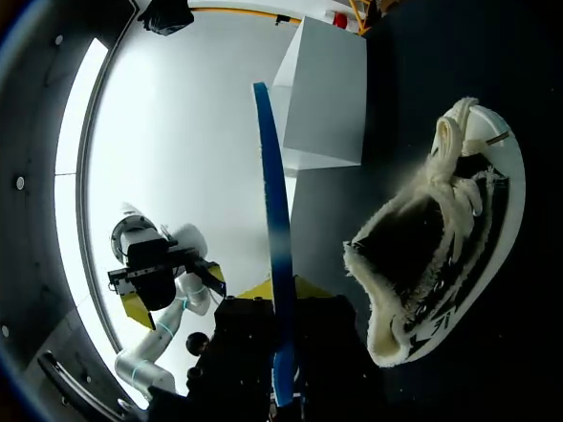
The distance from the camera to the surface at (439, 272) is 8 cm.
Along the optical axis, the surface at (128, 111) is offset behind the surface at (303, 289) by 110 cm.
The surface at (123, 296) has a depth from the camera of 13 cm.
